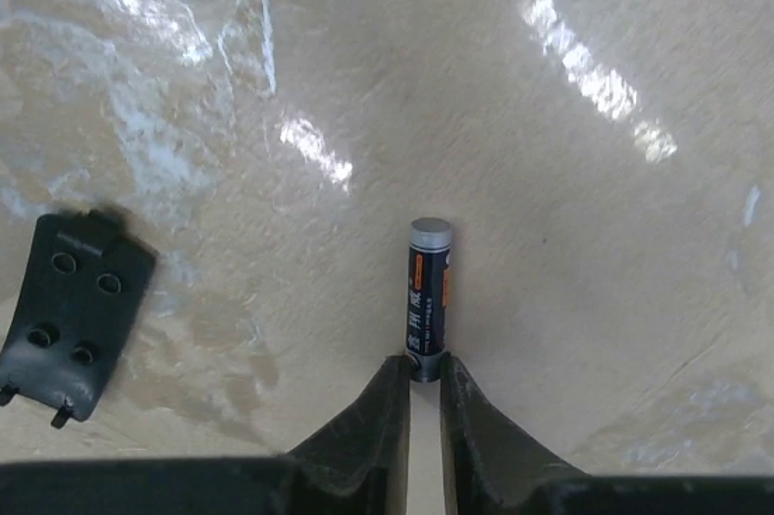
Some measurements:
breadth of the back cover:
1.1 inches
